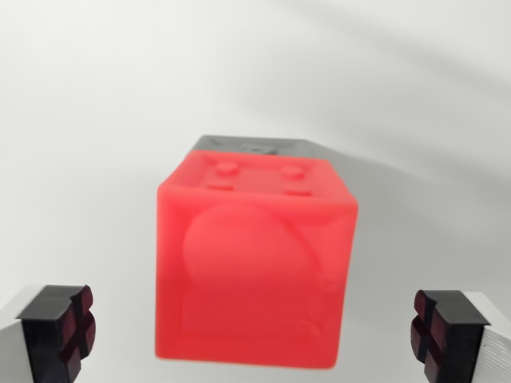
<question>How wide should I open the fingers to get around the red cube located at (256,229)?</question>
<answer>Roughly 5.2 cm.</answer>
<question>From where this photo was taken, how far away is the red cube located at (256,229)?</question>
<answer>The red cube located at (256,229) sits about 10.8 cm away.</answer>
